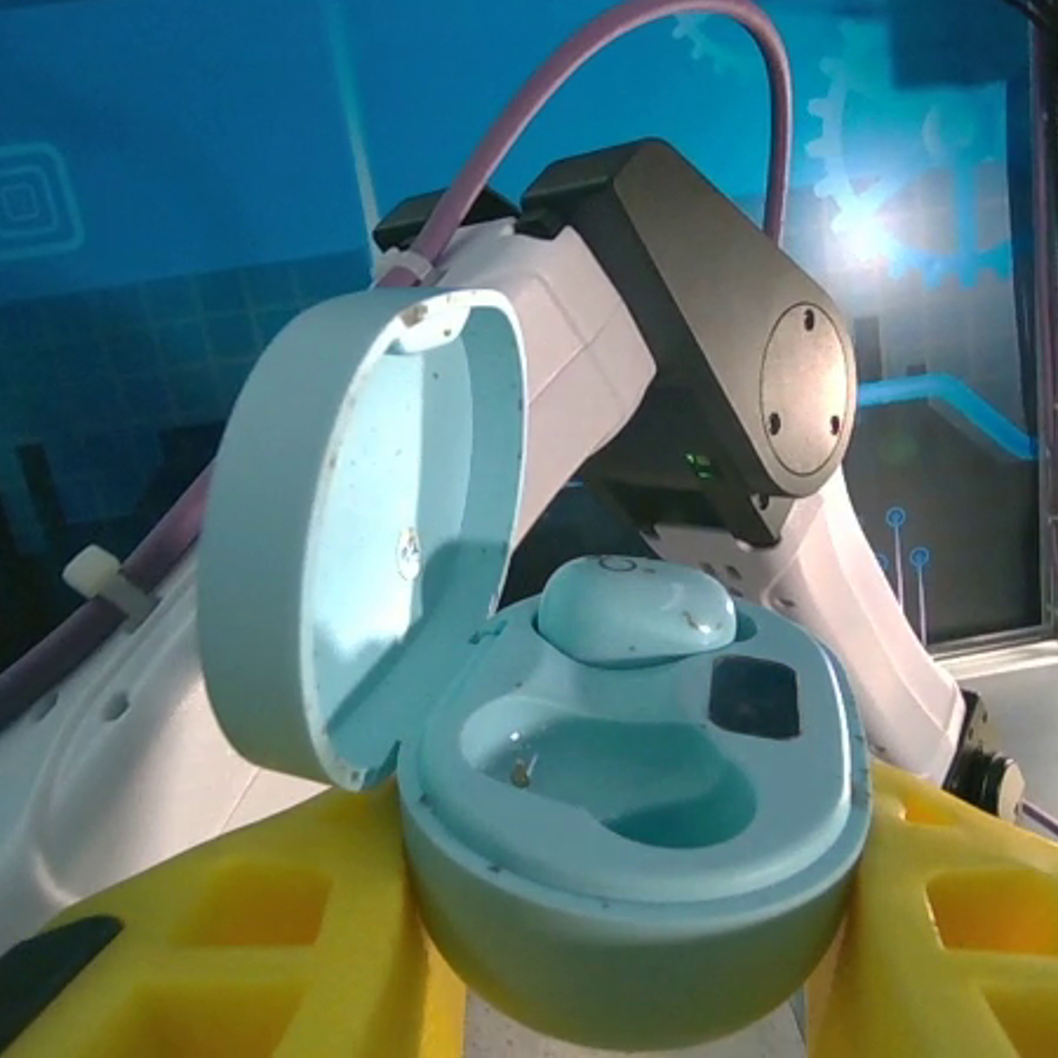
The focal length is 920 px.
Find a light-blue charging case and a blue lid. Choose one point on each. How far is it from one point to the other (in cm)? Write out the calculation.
Light-blue charging case: pixel (346, 668), depth ≈ 8.5 cm
Blue lid: pixel (367, 469), depth ≈ 8.4 cm
Gap in the image plane ≈ 1.9 cm
Depth gap = 8.5 - 8.4 = 0.1 cm
Distance = √(gap in the image plane² + depth gap²) = √(1.9² + 0.1²) = 1.9 cm
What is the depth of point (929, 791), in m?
0.078
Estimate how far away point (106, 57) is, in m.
0.631
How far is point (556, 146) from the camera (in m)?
0.674
